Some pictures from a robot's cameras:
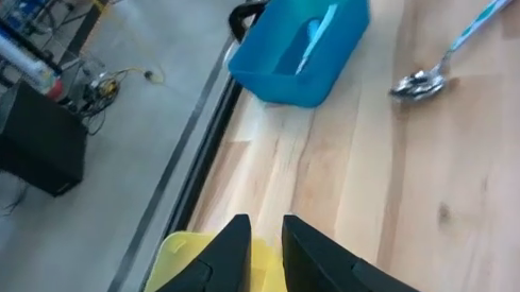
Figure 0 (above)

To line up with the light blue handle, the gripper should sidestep right.
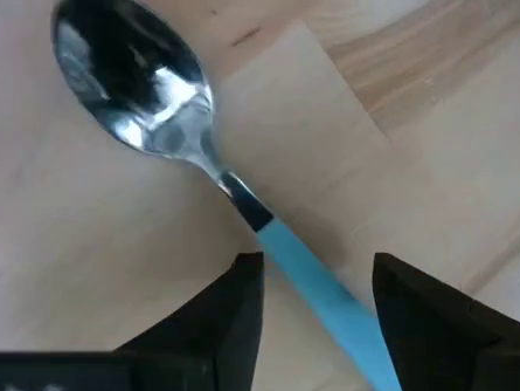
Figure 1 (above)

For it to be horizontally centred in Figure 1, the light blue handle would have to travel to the left.
